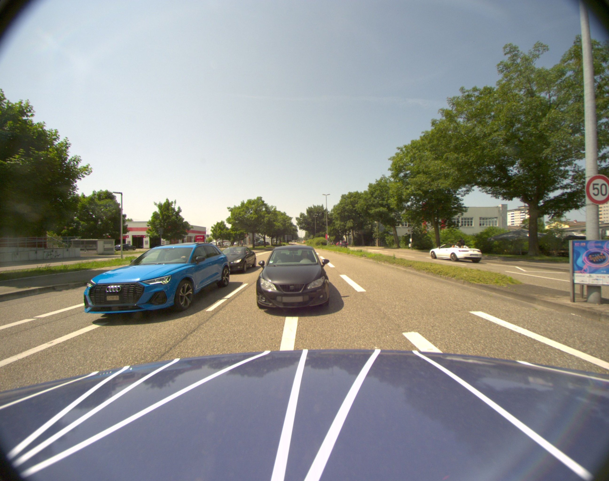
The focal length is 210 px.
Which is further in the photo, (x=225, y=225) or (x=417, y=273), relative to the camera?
(x=225, y=225)

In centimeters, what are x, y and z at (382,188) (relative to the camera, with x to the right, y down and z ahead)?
(1434, -1004, 3974)

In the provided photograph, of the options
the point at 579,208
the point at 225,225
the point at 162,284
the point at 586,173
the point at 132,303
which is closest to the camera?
the point at 132,303

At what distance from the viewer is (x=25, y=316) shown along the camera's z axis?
17.9 feet

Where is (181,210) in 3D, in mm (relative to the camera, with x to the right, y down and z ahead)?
(-20553, -5397, 35285)

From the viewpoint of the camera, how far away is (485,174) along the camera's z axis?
53.0ft

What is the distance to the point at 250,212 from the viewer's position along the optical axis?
45.5 m

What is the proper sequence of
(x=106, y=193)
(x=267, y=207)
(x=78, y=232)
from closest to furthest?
1. (x=78, y=232)
2. (x=106, y=193)
3. (x=267, y=207)

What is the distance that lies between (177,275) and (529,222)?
23.9m

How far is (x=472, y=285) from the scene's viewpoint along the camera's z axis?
21.2ft

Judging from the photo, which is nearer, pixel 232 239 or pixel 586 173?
pixel 586 173

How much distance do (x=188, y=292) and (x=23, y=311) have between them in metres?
5.07

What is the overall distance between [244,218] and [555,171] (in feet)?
137

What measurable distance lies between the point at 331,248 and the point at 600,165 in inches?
992

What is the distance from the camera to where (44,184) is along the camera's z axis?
31.6 ft

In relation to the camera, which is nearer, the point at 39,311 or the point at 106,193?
the point at 39,311

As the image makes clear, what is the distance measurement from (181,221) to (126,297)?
34.9m

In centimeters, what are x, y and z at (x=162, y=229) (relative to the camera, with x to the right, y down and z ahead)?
(-2086, -189, 3120)

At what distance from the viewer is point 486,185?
18332 mm

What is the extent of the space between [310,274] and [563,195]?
20950mm

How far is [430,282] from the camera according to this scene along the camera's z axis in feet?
26.0

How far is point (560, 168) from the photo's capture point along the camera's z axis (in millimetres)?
14929

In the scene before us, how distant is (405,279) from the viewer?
8741 mm
